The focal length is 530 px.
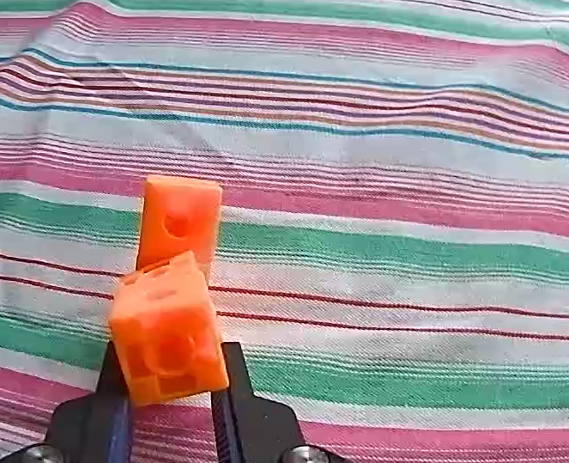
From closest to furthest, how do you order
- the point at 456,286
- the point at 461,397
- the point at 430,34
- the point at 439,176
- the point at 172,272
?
the point at 172,272
the point at 461,397
the point at 456,286
the point at 439,176
the point at 430,34

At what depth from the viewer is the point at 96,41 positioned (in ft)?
0.73

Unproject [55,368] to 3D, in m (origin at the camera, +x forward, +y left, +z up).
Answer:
(0.140, 0.065, -0.041)

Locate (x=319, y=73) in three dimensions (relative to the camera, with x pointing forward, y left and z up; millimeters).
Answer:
(219, -17, 67)

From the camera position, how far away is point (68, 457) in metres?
0.08

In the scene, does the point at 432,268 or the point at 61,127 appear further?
the point at 61,127

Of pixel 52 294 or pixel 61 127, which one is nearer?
pixel 52 294

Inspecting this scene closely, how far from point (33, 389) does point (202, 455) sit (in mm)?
53

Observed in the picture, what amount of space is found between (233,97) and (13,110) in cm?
9.4

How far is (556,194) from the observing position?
18.8 centimetres

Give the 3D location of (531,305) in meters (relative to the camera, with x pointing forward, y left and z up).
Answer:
(0.161, -0.083, -0.024)

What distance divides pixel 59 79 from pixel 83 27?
0.121ft

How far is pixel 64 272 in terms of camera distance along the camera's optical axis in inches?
6.23

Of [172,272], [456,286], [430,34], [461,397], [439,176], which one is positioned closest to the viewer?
[172,272]

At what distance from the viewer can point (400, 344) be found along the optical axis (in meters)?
0.15

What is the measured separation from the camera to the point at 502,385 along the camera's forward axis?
14.6 cm

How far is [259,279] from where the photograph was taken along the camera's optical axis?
0.532 ft

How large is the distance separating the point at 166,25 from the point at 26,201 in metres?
0.11

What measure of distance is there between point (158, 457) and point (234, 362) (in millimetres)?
40

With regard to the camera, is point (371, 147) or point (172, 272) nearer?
point (172, 272)

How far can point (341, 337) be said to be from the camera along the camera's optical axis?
0.501 feet

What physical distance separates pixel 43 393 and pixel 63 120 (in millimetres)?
113

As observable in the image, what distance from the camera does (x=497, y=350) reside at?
0.500ft
